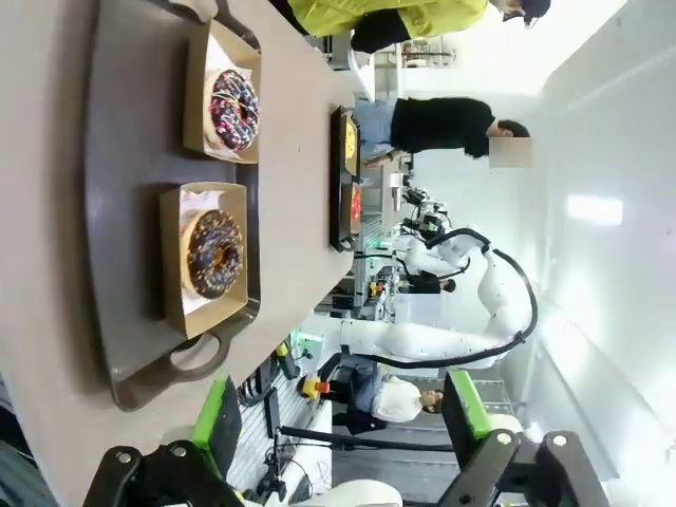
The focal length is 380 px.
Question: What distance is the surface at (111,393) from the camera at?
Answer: roughly 0.251 m

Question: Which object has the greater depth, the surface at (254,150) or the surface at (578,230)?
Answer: the surface at (578,230)

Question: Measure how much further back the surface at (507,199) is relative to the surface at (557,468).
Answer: roughly 4.392 m

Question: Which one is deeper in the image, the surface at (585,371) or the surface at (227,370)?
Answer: the surface at (585,371)

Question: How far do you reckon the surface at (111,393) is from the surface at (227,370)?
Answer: roughly 0.230 m

